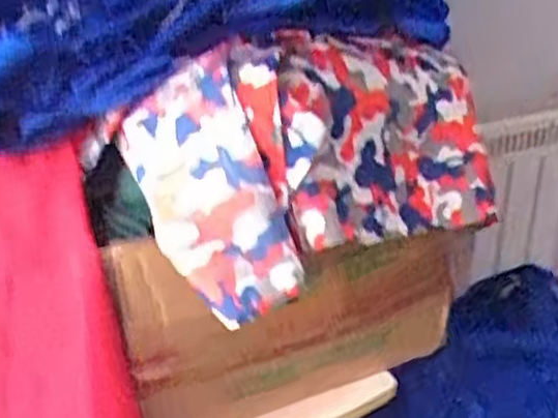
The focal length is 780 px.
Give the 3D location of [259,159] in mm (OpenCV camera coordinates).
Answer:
(-16, -40, 643)

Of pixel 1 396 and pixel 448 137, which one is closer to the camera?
pixel 1 396

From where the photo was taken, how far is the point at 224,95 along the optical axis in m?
0.66

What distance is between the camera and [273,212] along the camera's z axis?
0.65 metres

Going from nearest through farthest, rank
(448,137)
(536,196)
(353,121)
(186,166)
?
(186,166) < (353,121) < (448,137) < (536,196)

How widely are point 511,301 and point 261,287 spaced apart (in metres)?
0.78

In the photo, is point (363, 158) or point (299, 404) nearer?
point (363, 158)

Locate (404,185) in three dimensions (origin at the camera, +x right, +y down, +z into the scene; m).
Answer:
(0.123, -0.023, 0.769)

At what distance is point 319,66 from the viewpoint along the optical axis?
2.354ft

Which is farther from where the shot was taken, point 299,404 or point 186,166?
point 299,404

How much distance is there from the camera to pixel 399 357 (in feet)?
2.93

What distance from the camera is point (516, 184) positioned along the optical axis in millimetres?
1266

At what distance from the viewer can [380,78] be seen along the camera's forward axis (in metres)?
0.77

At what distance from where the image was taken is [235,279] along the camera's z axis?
2.099ft

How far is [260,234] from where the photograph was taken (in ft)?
2.10

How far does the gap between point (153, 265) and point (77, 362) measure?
4.47 inches

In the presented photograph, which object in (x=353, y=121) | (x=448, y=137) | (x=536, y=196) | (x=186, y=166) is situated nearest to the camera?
(x=186, y=166)

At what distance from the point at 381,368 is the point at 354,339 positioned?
0.09m

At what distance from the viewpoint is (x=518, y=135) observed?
121.8 cm

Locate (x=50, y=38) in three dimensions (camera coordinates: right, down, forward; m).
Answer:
(-0.192, -0.143, 0.655)

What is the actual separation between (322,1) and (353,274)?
282 millimetres

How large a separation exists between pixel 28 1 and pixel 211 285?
1.017ft

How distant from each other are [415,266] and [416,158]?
11.7 cm
